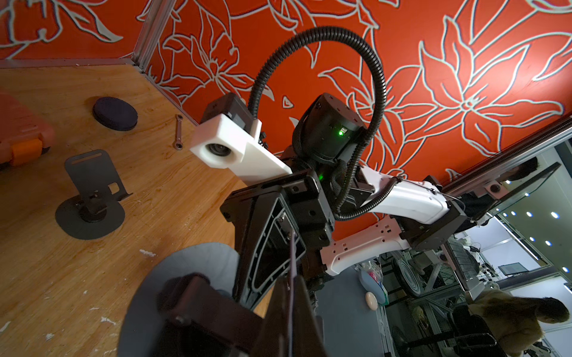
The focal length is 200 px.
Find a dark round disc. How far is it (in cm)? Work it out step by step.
Location: (114, 113)
Edges: (109, 128), (121, 99)
Size in the image = √((121 − 109)² + (128 − 99)²) = 31 px
Actual size ≈ 7.6 cm
Distance from the camera = focal length × actual size / size in the image = 200 × 7.6 / 31 = 49.0 cm
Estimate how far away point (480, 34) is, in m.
0.501
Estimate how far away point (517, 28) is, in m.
0.485
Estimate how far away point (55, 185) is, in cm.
33.8
